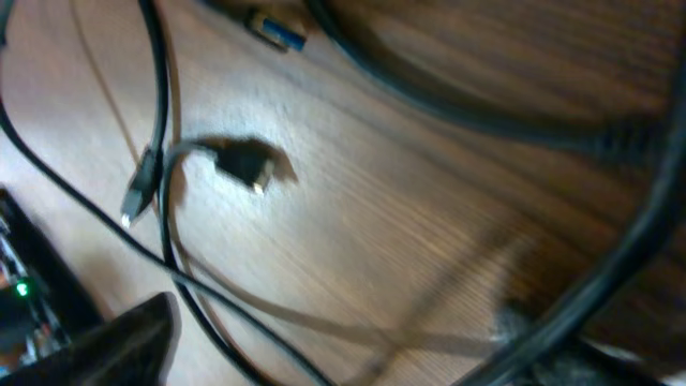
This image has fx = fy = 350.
With 12 cm more along my pointing direction, would I still be short of the smaller plug seen at column 243, row 160? (yes/no)
=> no
Tell me how much farther the gripper must advance to line up with the small plug seen at column 144, row 183. Use a full sentence.
=> Along the tool axis, the small plug seen at column 144, row 183 sits beyond the tool tip by 11.2 cm.
For the smaller plug seen at column 243, row 160, what's the left/right correction for the gripper? Use a full sentence.
=> The arm's lateral step to align the jaws with the smaller plug seen at column 243, row 160 is 4.0 cm to the left.
Is the gripper lined up with the small plug seen at column 144, row 183 to within 5 cm? (yes/no)
=> no
